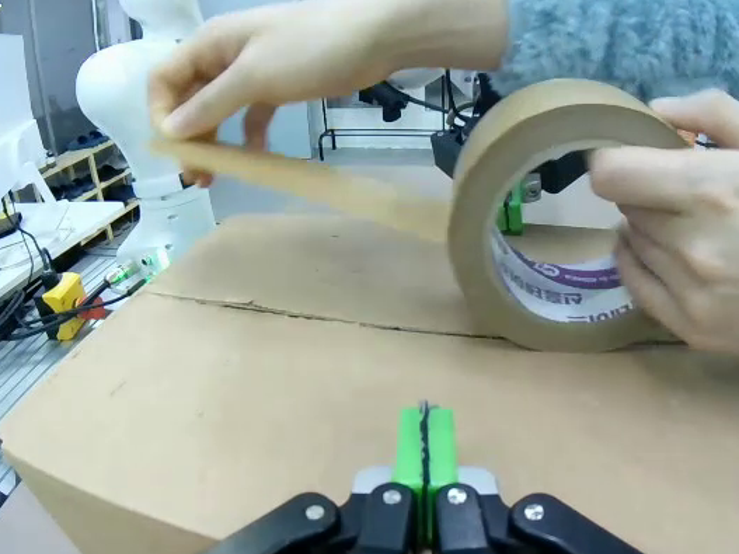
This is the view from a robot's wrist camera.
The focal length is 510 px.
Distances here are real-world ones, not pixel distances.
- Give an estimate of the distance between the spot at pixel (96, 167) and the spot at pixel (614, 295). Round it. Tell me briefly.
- Looks like 345 cm.
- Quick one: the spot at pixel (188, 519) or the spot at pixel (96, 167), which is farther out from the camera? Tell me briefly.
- the spot at pixel (96, 167)
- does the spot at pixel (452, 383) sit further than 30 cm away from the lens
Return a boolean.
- false
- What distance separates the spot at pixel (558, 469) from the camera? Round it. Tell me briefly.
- It's roughly 15 cm from the lens.
